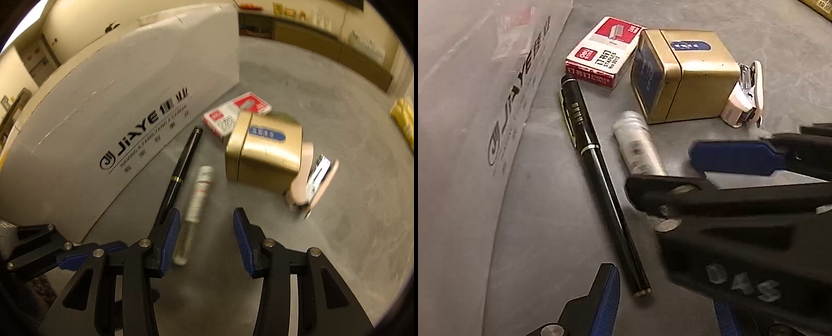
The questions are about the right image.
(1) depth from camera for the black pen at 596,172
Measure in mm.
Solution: 165 mm
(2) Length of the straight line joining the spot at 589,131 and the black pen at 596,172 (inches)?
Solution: 1.1 in
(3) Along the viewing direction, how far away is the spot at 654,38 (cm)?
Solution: 17.5 cm
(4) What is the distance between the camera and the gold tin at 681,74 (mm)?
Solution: 166 mm
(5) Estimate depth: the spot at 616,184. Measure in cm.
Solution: 17.2 cm
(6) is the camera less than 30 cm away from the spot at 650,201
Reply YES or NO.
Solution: YES
